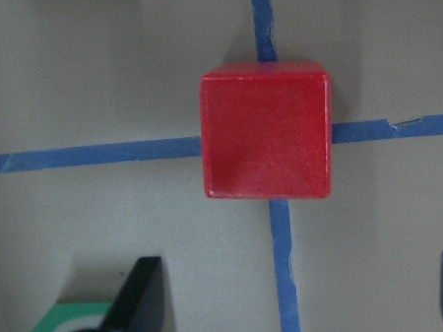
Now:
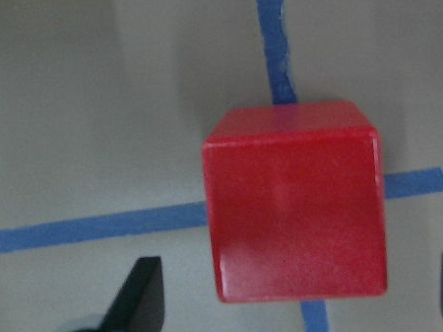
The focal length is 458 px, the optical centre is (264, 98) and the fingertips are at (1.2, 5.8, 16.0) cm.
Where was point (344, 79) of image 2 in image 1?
[314, 44]
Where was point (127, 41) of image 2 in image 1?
[146, 5]
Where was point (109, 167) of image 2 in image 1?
[126, 105]
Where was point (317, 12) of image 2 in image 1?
out of view
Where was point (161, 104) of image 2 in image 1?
[170, 56]
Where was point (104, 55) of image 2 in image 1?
[128, 15]
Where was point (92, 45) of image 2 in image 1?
[118, 6]
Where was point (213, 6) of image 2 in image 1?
out of view
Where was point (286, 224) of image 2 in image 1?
[258, 140]
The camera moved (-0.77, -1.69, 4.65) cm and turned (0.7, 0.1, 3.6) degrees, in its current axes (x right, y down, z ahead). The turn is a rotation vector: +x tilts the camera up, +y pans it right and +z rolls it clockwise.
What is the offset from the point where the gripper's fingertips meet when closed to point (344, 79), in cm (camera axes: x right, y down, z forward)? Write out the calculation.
Same point in image 1: (314, 44)
Lens distortion: small
Corrected for the turn = (314, 44) rotated by (-0.7, -0.1, -3.6) degrees = (310, 47)
Shift in x = 310 - 344 = -34 px
Pixels from centre = 310 - 264 = 46 px
Depth = (focal length × move right - pixels from centre × move ahead) / shift = (458 × (-0.77) - 46 × 4.65) / (-34) = (-352.66 - 213.9) / (-34) = -566.56 / (-34) = 16.7 cm
Right of the camera = (x - centre x) × depth / focal length = (344 - 264) × 16.7 / 458 = 2.9 cm
Down from the camera = (y - centre y) × depth / focal length = (79 - 98) × 16.7 / 458 = -0.7 cm
From the fingertips = (right, down, depth) - fingertips = (2.9, -0.7, 16.7) - (1.2, 5.8, 16.0) = (1.7, -6.5, 0.7) cm
Between the fingers? no
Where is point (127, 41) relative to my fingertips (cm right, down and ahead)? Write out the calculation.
Same point in image 1: (146, 5)
Lens distortion: small
Corrected for the turn = (146, 5) rotated by (-0.7, -0.1, -3.6) degrees = (140, 18)
Shift in y = 18 - 41 = -23 px
Pixels from centre = 18 - 98 = -80 px
Depth = (focal length × move down - pixels from centre × move ahead) / shift = (458 × (-1.69) - (-80) × 4.65) / (-23) = (-774.02 - (-372)) / (-23) = -402.02 / (-23) = 17.5 cm
Right of the camera = (x - centre x) × depth / focal length = (127 - 264) × 17.5 / 458 = -5.2 cm
Down from the camera = (y - centre y) × depth / focal length = (41 - 98) × 17.5 / 458 = -2.2 cm
From the fingertips = (right, down, depth) - fingertips = (-5.2, -2.2, 17.5) - (1.2, 5.8, 16.0) = (-6.4, -8.0, 1.5) cm
Between the fingers? no
